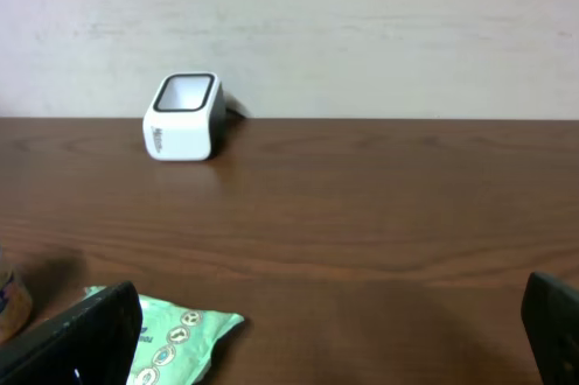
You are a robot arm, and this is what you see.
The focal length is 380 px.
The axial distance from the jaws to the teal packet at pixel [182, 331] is 11.3 cm.
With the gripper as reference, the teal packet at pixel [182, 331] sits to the left.
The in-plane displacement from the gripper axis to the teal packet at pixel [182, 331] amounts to 9.7 cm to the left and 13.0 cm down.
